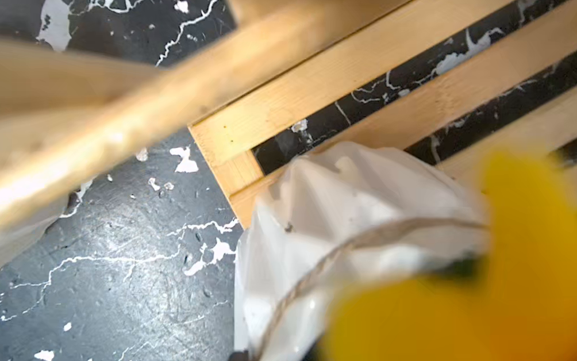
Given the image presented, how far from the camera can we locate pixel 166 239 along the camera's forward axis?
0.637ft

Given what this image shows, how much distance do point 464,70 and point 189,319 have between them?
0.173 meters

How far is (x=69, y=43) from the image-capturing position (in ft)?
0.558

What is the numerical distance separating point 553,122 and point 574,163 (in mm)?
24

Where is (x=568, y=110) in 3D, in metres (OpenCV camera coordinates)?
(0.121, -0.029, 0.171)

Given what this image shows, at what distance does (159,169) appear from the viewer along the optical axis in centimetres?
18.6

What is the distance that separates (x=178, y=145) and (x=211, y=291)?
72 mm

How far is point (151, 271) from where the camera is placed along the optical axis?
0.197 meters

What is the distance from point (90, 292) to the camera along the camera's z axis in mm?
198

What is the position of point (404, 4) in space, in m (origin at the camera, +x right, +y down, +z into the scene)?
(0.047, -0.068, 0.157)

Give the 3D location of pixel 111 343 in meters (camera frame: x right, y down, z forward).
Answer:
(-0.093, 0.079, 0.205)

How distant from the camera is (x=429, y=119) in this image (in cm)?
16.7

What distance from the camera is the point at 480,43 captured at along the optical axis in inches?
7.13

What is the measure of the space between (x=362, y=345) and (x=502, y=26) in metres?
0.171

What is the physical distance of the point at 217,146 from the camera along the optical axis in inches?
6.42

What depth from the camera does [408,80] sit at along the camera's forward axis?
0.183 metres

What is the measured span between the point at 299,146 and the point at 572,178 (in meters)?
0.124
